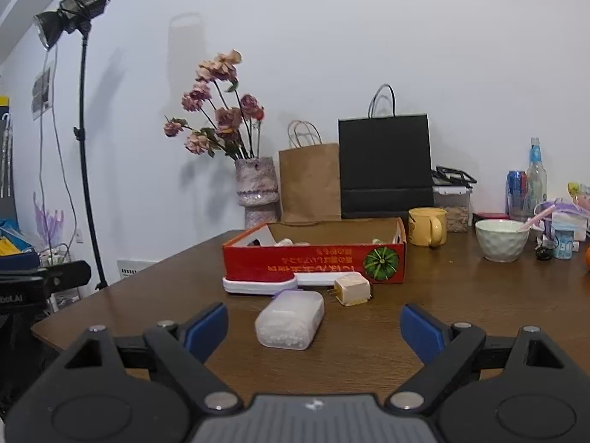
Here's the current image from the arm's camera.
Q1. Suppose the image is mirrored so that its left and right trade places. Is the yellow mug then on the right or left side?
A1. left

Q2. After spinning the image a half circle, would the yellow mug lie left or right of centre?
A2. left

